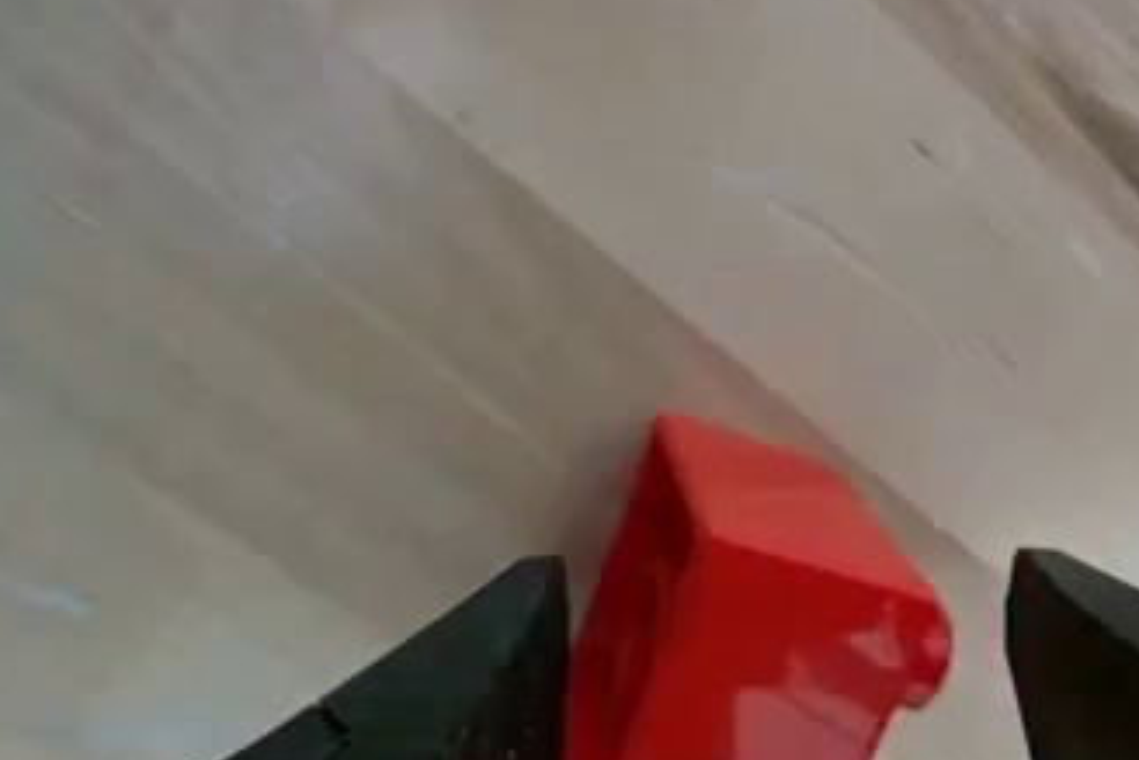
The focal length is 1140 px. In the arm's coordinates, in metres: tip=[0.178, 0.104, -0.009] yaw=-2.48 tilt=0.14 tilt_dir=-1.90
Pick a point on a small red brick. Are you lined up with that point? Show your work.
Small red brick: pixel (741, 671)
Spot straight below the gripper: (815, 618)
Error right in the picture ≈ -0.010 m
Error up in the picture ≈ 0.008 m (measured in the arm's xy plane; from this camera angle, the point appears below the landing spot)
Picture right, in the arm's axes = (cos(yaw), sin(yaw)) = (cos(-2.48), sin(-2.48)) = (-0.789, -0.614)
Picture up, in the arm's axes = (-sin(yaw), cos(yaw)) = (0.614, -0.789)
Move = error right × picture right + error up × picture up = -0.010 × (-0.789, -0.614) + 0.008 × (0.614, -0.789) = (0.013, 0.000) m
Goal = tip + move = (0.178, 0.104) + (0.013, 0.000) = (0.191, 0.104) m
Length of the move = √(0.013² + 0.000²) = 0.013 m
Lined up (within 0.02 m)? 0.013 < 0.02, so yes
